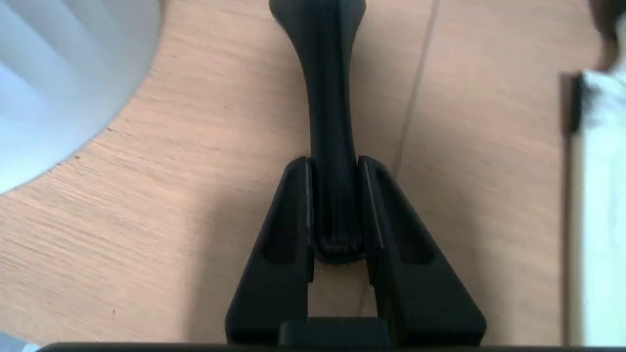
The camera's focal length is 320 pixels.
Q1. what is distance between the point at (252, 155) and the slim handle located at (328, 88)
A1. Straight line: 4.8 centimeters.

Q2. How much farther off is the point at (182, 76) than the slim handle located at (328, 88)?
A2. by 2.9 centimeters

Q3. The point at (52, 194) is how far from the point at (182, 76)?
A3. Looks like 8.2 centimeters.

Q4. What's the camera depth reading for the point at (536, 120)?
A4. I'd estimate 15.8 centimeters.

